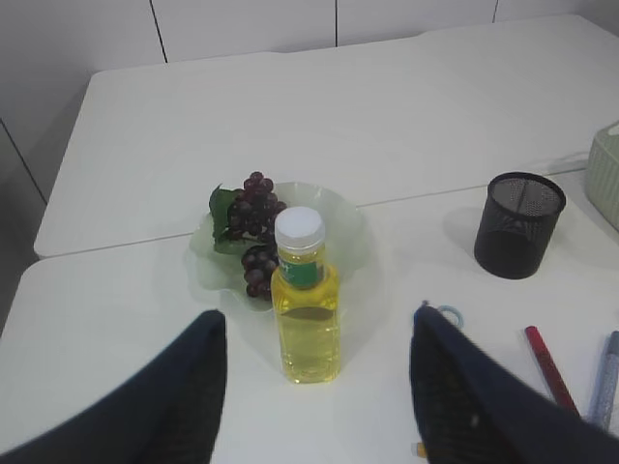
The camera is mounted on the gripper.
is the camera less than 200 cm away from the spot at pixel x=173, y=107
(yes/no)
Yes.
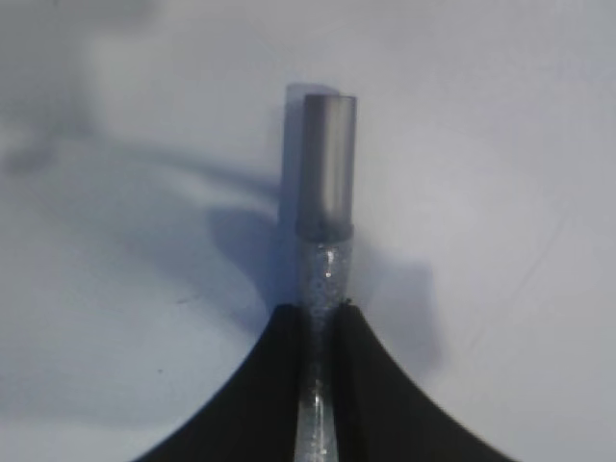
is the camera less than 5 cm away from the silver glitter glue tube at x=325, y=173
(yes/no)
No.
